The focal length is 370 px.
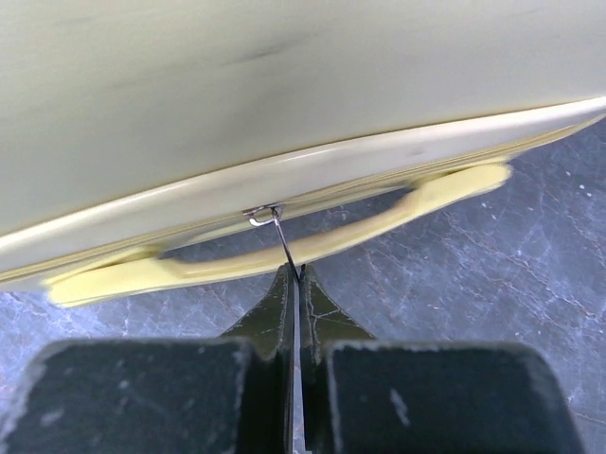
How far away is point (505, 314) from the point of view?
0.248 metres

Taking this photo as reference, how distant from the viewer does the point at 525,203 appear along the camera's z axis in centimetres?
26.3

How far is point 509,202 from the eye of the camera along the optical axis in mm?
263

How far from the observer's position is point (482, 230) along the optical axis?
258 millimetres

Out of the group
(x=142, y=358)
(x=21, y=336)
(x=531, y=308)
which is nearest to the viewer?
(x=142, y=358)

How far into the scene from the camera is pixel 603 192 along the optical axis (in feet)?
0.882

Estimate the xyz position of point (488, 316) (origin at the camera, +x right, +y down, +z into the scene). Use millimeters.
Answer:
(125, 59, 247)

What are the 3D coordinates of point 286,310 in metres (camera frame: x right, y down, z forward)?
(-0.004, 0.021, 0.095)

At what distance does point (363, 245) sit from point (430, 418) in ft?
0.731

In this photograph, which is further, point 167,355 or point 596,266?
point 596,266

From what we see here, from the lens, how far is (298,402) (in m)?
0.081

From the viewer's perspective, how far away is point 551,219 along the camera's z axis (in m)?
0.262

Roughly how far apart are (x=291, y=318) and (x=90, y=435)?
6.5 centimetres

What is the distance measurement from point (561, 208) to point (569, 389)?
12.3 cm

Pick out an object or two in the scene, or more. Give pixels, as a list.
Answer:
- yellow handle [315,246]

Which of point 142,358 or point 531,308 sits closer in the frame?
point 142,358

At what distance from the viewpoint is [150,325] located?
0.765 feet

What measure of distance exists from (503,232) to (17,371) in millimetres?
329
